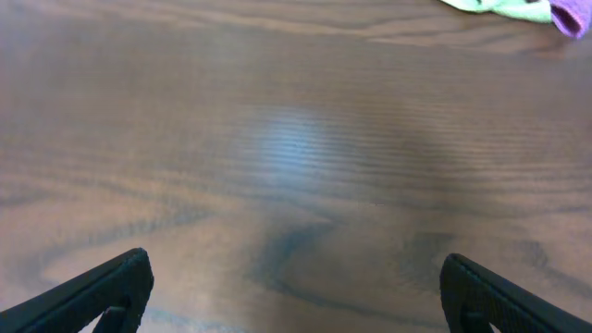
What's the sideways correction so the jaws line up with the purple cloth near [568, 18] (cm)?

Maybe 26.2 centimeters to the right.

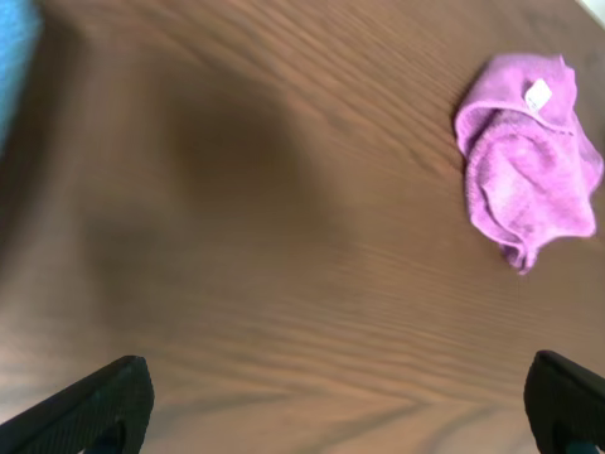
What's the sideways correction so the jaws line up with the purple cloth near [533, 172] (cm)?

Maybe 17.9 centimeters to the right.

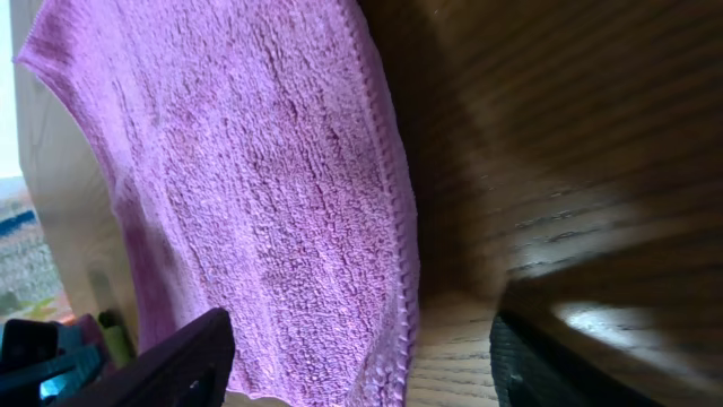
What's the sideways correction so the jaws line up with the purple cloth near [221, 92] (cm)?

Maybe 5.7 centimeters to the left.

